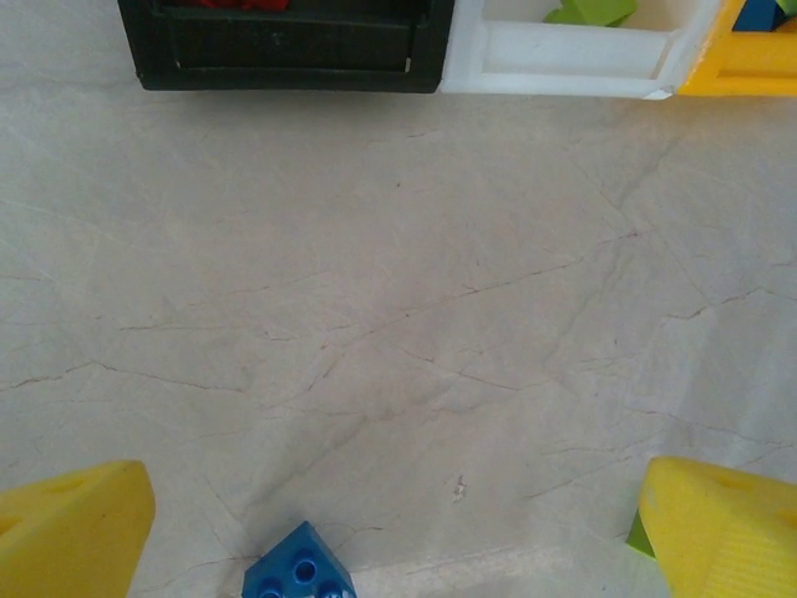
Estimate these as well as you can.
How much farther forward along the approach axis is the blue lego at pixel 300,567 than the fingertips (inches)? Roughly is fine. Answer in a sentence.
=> To be level with the blue lego at pixel 300,567, the gripper must still advance 2 inches.
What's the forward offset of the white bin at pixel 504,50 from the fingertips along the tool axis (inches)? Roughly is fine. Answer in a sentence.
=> Along where the gripper points, the separation between its tips and the white bin at pixel 504,50 is 6 inches.
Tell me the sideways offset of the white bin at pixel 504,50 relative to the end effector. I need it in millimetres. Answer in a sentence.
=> The TCP must translate sideways to align with the white bin at pixel 504,50, by 48 millimetres to the right.
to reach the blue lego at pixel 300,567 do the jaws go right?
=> No
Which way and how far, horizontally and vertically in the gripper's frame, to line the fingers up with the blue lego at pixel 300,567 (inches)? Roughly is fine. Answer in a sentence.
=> To line the gripper up with the blue lego at pixel 300,567 in its own frame, it should move 1 inch to the left and 4 inches down.
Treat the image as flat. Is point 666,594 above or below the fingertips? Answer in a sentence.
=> Point 666,594 appears below the fingertips in the image.
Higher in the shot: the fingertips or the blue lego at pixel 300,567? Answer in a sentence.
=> The fingertips are higher in the shot.
